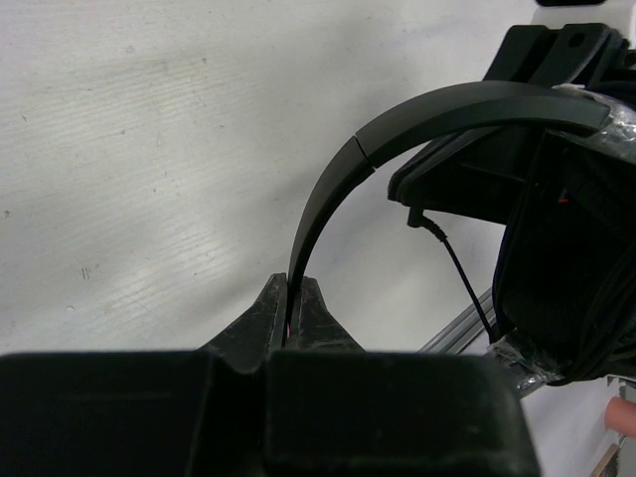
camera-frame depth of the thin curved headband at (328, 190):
0.114m.
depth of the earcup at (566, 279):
0.161m.
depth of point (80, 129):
0.197m.
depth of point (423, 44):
0.334m.
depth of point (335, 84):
0.286m.
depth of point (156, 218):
0.225m.
